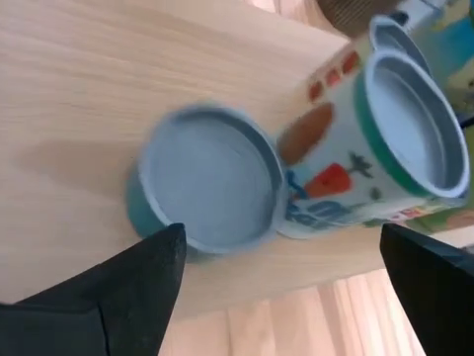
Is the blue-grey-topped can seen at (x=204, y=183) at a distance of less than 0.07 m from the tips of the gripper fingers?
yes
